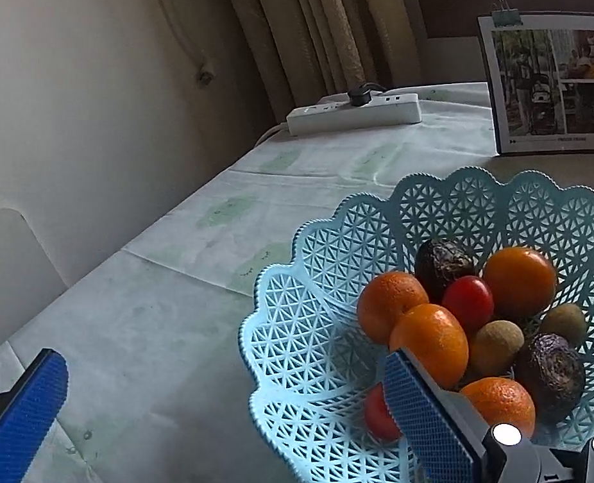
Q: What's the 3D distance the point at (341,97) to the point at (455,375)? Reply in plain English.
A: 0.555 metres or so.
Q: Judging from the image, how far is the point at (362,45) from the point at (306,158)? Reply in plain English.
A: 0.427 metres
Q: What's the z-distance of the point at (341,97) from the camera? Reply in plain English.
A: It's about 0.629 metres away.
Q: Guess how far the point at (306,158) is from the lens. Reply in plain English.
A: Estimated at 0.467 metres.
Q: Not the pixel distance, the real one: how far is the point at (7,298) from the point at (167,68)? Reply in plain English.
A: Around 0.536 metres, point to point.
